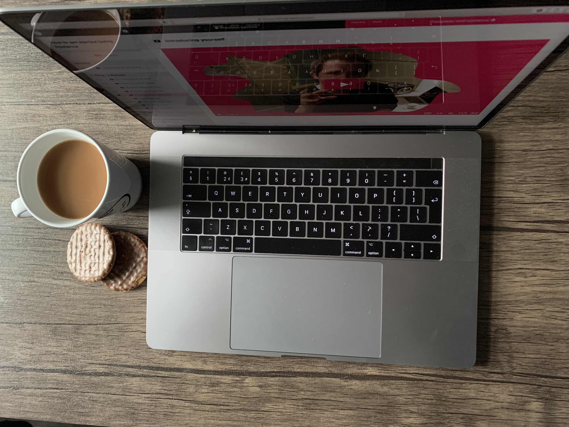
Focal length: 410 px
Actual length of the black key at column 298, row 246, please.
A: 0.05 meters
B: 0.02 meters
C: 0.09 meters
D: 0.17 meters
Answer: C
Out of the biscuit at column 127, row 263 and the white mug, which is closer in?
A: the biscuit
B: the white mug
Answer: B
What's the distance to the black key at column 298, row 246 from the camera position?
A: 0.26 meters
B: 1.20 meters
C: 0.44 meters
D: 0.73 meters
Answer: C
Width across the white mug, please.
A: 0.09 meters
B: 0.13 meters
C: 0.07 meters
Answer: A
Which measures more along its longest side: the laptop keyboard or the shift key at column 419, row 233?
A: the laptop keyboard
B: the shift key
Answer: A
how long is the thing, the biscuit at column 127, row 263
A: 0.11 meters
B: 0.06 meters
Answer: B
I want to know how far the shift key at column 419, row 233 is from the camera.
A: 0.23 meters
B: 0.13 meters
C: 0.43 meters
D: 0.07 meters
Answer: C
